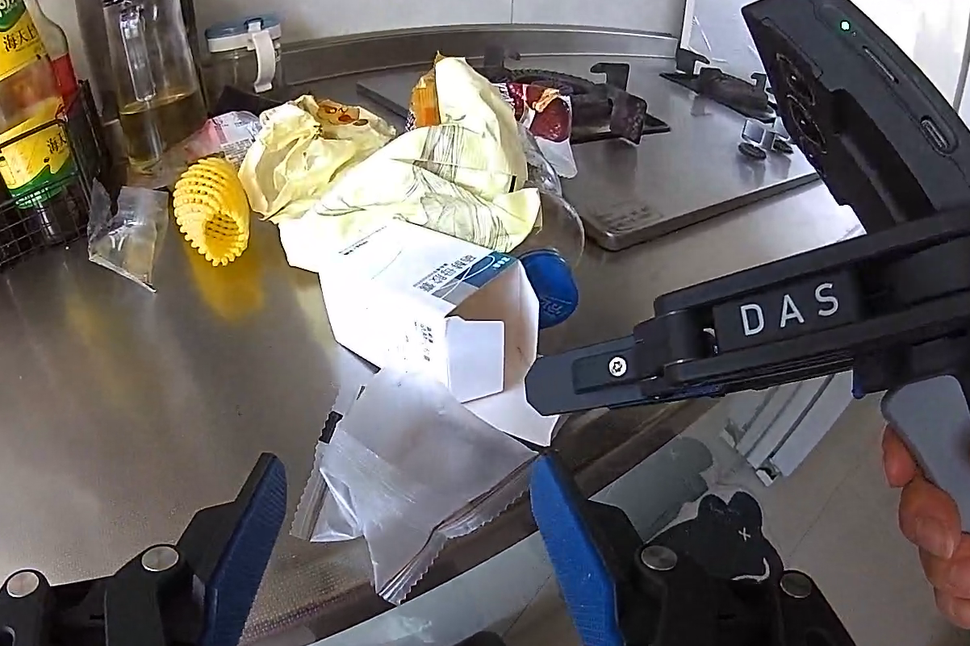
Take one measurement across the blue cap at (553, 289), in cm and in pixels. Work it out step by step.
Real size ≈ 3.1 cm
Opposite edges: (542, 250), (562, 321)
Apparent size = √((562 − 542)² + (321 − 250)²) = 74 px
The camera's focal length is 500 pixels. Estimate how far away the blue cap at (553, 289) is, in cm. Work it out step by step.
Distance = focal length × real size ÷ apparent size = 500 × 3.1 ÷ 74 = 20.9 cm
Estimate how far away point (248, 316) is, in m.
0.243
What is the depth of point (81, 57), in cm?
33.9
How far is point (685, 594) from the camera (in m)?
0.061
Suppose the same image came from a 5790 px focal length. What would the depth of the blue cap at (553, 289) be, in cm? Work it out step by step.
Distance = focal length × real size ÷ apparent size = 5790 × 3.1 ÷ 74 = 242.6 cm
